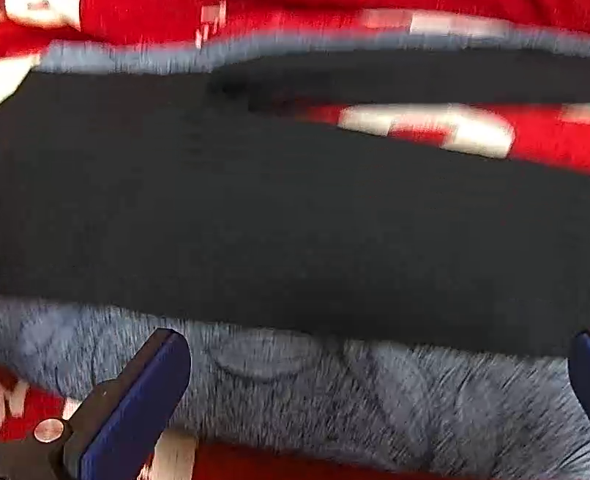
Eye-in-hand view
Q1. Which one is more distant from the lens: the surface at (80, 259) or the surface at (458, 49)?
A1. The surface at (458, 49)

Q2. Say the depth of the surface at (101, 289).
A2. 0.231 metres

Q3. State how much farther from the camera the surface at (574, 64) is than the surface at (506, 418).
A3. 0.167 metres

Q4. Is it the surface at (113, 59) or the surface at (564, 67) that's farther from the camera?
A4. The surface at (113, 59)

